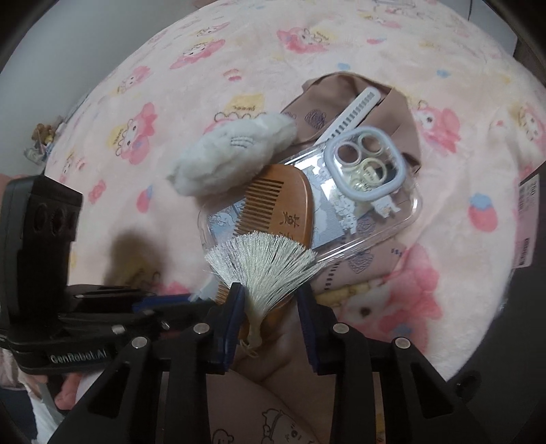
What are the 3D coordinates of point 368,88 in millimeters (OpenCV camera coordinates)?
(85, -126, 137)

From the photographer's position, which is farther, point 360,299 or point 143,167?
point 143,167

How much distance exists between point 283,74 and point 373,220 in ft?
0.61

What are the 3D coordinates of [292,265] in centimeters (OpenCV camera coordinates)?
(1.3, 1.8, 11.7)

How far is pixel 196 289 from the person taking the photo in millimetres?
151

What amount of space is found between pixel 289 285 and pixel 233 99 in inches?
7.33

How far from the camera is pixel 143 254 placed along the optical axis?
0.558ft

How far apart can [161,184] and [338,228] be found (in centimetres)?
15.9

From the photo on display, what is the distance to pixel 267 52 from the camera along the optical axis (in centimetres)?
19.8

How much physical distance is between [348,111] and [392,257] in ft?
0.39

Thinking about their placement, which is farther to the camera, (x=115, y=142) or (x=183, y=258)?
(x=115, y=142)

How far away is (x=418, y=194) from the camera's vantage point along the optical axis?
0.12 m

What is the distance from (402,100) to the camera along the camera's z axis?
0.12 metres

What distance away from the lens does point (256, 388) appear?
11.6 cm

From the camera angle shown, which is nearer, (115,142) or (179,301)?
(179,301)

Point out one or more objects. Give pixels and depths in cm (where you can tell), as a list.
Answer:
- brown fabric pouch [403, 113]: 12.6 cm
- fluffy white plush [232, 150]: 11.6 cm
- clear phone case [392, 219]
- white comb [351, 113]: 14.2 cm
- wooden comb [290, 198]: 12.6 cm

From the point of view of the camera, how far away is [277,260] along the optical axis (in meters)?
0.12

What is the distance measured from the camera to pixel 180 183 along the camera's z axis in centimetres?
13.0
